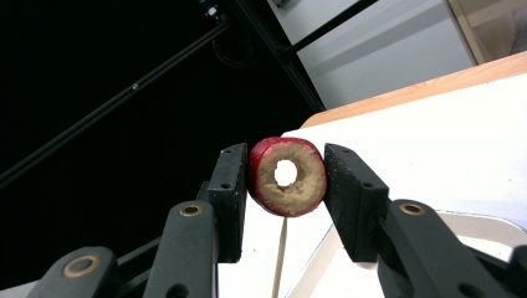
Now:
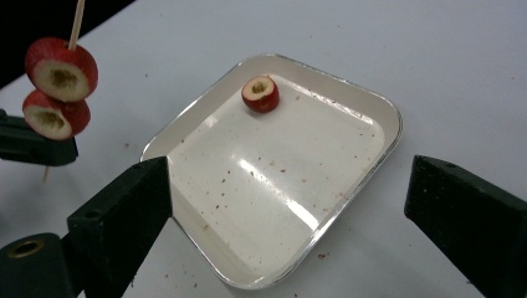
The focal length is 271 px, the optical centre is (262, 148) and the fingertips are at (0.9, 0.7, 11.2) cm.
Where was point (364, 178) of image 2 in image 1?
out of view
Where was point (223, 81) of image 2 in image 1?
[321, 247]
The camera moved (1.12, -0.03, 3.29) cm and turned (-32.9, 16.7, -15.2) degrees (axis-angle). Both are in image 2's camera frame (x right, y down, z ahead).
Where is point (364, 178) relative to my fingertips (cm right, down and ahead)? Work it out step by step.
Match in image 1: out of view, so can't triangulate
Estimated depth ≈ 15.1 cm
Right of the camera = (x − centre x) × depth ÷ focal length = (364 − 262) × 15.1 ÷ 271 = 5.7 cm
Down from the camera = (y − centre y) × depth ÷ focal length = (178 − 148) × 15.1 ÷ 271 = 1.7 cm
Offset = (right, down, depth) − fingertips = (5.7, 1.7, 15.1) − (0.9, 0.7, 11.2) = (4.8, 1.0, 3.9) cm
Between the fingers? no
